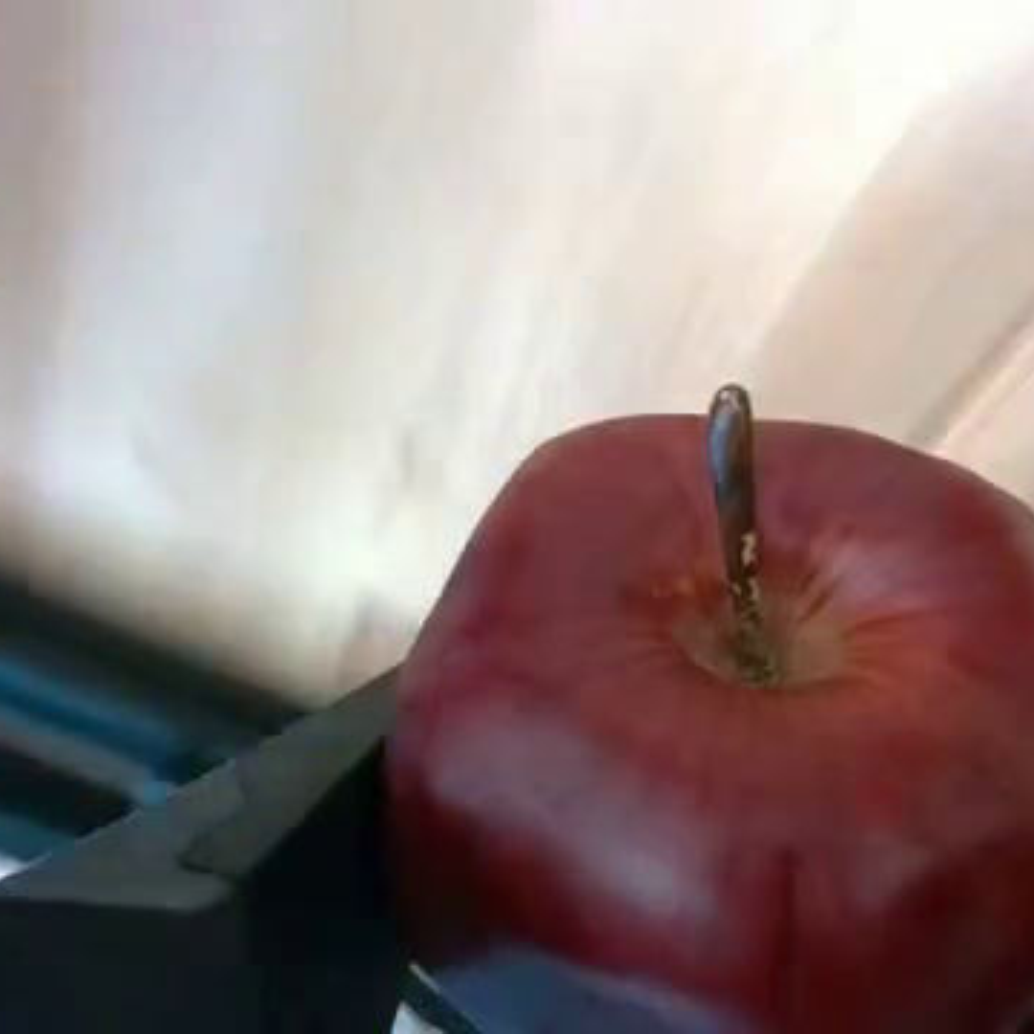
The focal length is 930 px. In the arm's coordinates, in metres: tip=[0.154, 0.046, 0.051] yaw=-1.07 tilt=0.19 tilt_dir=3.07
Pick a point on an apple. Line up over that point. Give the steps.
Apple: pixel (733, 716)
Going straight down, the gripper lands at: (730, 445)
Gap right in the image ≈ 0.001 m
Gap up in the image ≈ 0.018 m, ignoring height (the point only appears below the landing spot because of the viewpoint)
Image right, in the arm's axes = (cos(yaw), sin(yaw)) = (cos(-1.07), sin(-1.07)) = (0.480, -0.877)
Image up, in the arm's axes = (-sin(yaw), cos(yaw)) = (0.877, 0.480)
Move = gap right × image right + gap up × image up = 0.001 × (0.480, -0.877) + 0.018 × (0.877, 0.480) = (0.016, 0.008) m
Target = tip + move = (0.154, 0.046) + (0.016, 0.008) = (0.170, 0.054) m
Distance to move = √(0.016² + 0.008²) = 0.018 m
Already lined up (within 0.02 m)? 0.018 < 0.02, so yes
